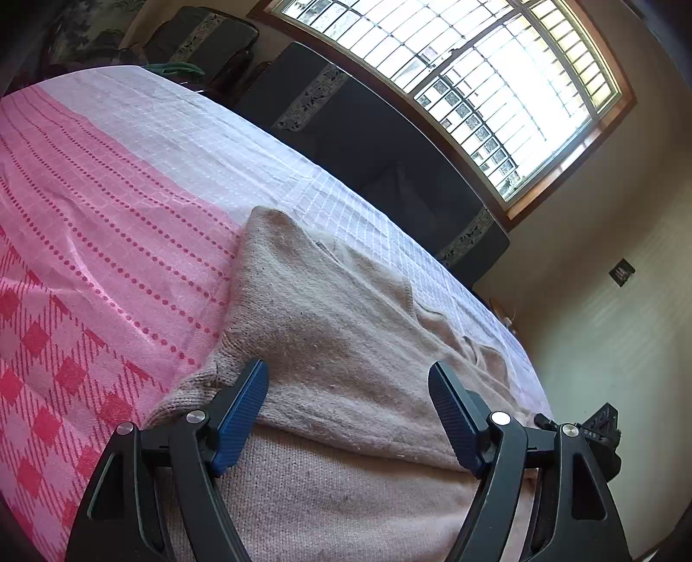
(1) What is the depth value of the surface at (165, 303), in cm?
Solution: approximately 10.9 cm
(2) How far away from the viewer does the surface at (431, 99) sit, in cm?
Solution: approximately 115.8 cm
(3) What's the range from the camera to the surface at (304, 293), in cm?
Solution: approximately 15.0 cm
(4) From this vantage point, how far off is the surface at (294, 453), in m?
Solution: approximately 0.103 m
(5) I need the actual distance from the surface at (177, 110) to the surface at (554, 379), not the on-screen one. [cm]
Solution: approximately 196.5 cm
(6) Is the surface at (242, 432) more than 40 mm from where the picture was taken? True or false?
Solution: true
